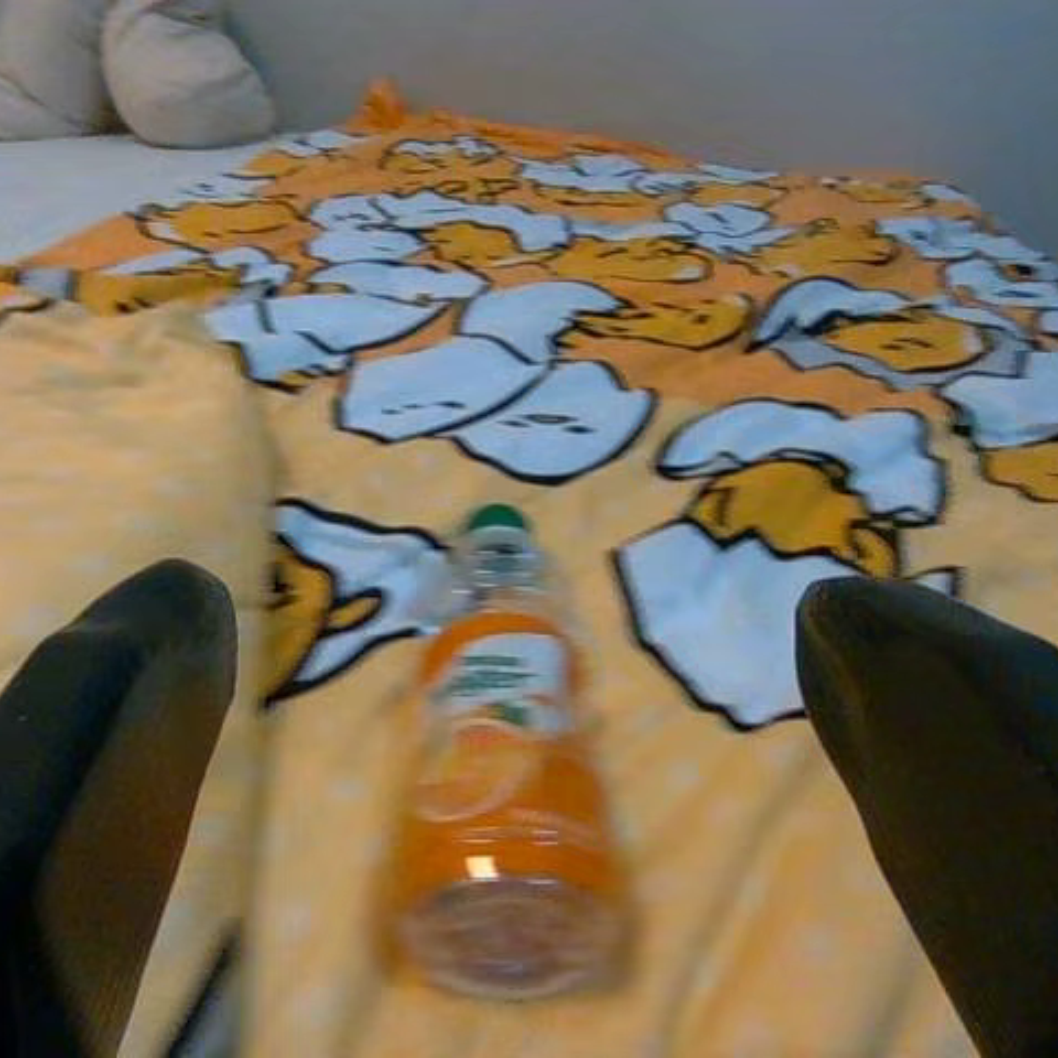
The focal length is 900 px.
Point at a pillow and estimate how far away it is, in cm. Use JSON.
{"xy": [184, 89], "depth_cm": 107.3}
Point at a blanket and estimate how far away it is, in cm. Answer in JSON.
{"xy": [743, 384], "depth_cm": 50.0}
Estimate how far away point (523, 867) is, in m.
0.214
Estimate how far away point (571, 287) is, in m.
0.650
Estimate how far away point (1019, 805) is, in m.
0.067
